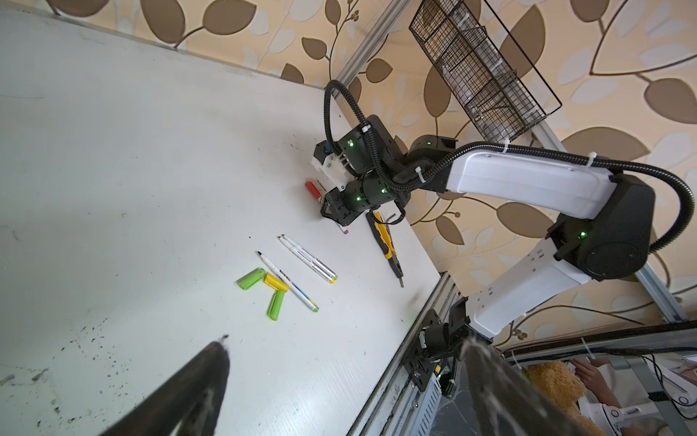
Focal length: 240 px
In image coordinates, the loose pen located at (289, 282) lies on the following side of the gripper: left.
In image terms, to be aligned with the gripper, the green cap located at (251, 279) must travel to the right.
